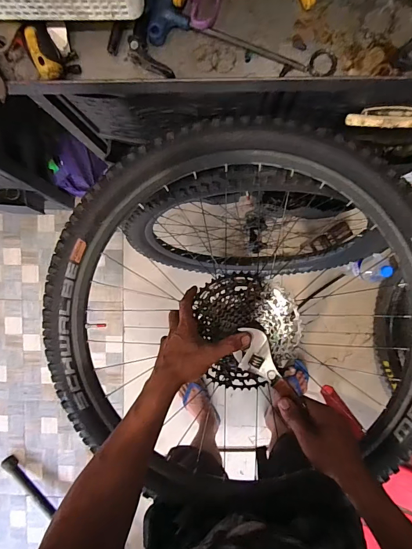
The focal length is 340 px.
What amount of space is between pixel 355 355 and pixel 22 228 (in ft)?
4.390

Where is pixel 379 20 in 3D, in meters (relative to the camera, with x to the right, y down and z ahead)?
(0.207, -0.302, 0.419)

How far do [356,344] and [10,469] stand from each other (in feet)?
4.660

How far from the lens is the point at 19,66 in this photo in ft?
1.456

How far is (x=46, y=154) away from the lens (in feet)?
3.565

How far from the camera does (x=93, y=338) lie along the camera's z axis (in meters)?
1.284

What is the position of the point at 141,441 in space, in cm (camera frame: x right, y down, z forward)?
(-7.8, 20.4, 40.9)

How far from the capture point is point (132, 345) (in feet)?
4.394

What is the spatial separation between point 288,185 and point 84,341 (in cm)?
45.6

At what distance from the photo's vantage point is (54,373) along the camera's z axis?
0.596m

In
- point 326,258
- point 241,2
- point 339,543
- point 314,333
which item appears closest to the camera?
point 241,2

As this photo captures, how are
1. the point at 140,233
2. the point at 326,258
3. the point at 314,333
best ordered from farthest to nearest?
the point at 314,333, the point at 326,258, the point at 140,233

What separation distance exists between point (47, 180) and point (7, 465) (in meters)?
1.109

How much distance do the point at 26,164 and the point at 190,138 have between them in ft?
2.188

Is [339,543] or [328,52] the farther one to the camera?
[339,543]

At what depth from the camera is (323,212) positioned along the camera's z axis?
3.839ft

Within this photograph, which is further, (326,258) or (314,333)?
(314,333)

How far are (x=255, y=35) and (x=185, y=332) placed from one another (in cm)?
39.3

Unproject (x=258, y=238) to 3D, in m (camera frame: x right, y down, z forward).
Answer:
(0.142, -0.095, 0.929)

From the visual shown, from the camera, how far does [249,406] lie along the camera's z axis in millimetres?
1312

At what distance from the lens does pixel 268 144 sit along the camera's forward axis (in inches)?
21.77

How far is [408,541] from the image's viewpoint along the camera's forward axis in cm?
37.9

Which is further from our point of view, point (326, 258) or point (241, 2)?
point (326, 258)
